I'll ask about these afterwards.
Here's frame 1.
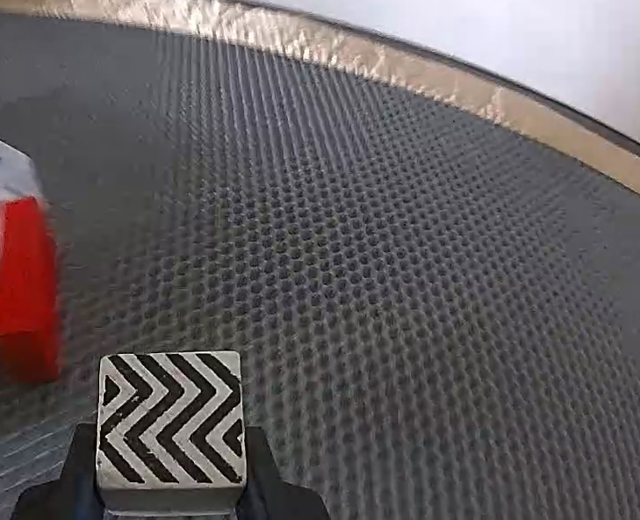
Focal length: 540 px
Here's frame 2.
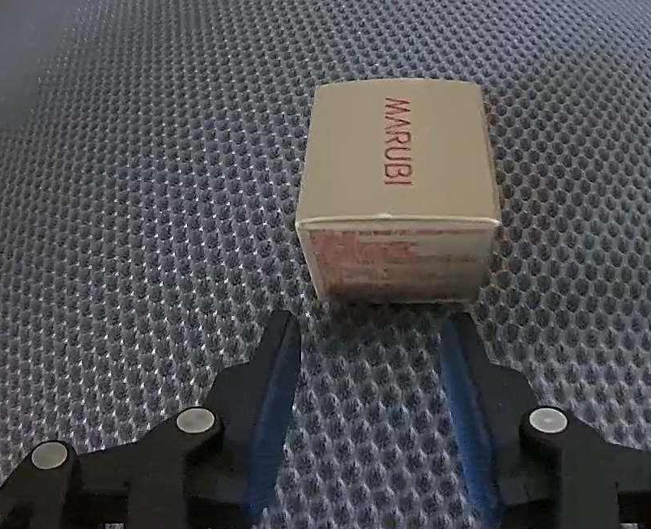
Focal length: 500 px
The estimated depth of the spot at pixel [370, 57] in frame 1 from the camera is 0.353 m.
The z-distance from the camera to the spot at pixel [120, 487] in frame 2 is 0.074 m.
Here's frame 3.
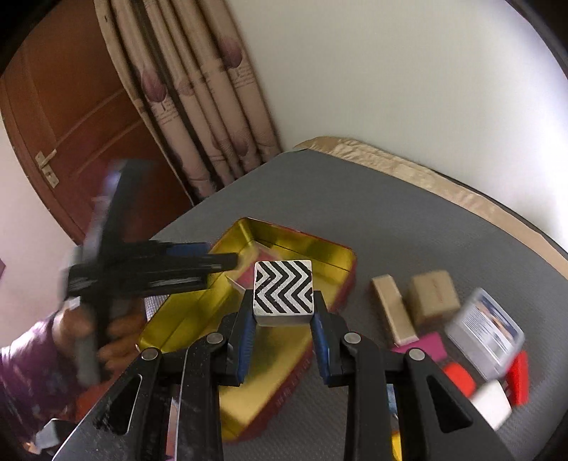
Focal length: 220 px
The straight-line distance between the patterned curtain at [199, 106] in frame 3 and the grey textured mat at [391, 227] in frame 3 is 0.694 m.
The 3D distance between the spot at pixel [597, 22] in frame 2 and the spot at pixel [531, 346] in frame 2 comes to 0.175 m.
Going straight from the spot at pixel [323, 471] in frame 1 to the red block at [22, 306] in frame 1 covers 0.112 m.
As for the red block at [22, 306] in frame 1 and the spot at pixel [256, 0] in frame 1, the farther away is the spot at pixel [256, 0] in frame 1.
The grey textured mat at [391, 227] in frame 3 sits 0.297 m from the camera.
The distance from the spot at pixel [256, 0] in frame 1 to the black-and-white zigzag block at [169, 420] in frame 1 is 0.387 m.
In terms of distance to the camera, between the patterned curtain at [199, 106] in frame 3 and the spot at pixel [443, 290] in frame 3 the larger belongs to the patterned curtain at [199, 106] in frame 3.
